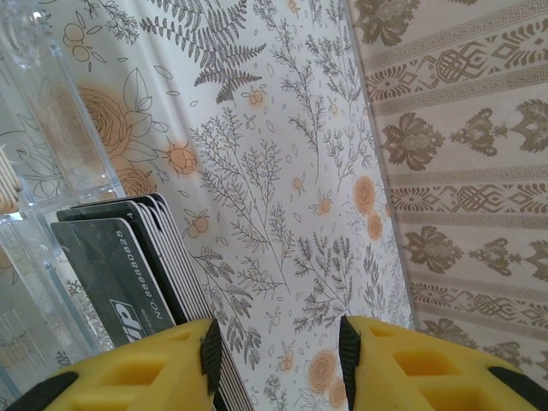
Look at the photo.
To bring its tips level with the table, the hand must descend 136 mm.
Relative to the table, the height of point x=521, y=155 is 126 mm.
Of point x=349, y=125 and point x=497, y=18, point x=497, y=18 is higher.
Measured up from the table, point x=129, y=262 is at 110 mm.
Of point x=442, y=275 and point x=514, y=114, point x=442, y=275 is lower.
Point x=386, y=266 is 0 mm above the table.
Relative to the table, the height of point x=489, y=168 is 98 mm.
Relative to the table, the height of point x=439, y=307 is 19 mm.
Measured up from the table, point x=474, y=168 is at 84 mm.
